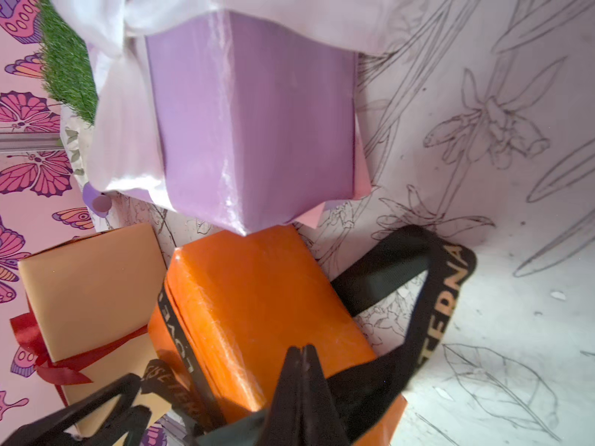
Camera distance of the surface at <17, 398>? (in cm) Leave out the unit.
54.2
Is the surface at <312, 360> in front of the surface at <426, 91>, as seen from the camera?
yes
What's the distance from my viewpoint to the surface at <528, 234>? (in cm) Leave out the unit.
9.8
Determine the distance from the surface at <191, 167> to the surface at <17, 398>. (in cm) Leave out the unit.
80.0
I need to know: is the surface at <191, 167> nearer the camera than the surface at <24, 188> is?
yes
What's the as-the-crow-flies distance from the surface at <312, 360> to the surface at <426, 91>? (in cm) Leave out the unit.
11.1
From the camera, how far is the surface at <316, 203>? (in cm) Leave out the unit.
11.0
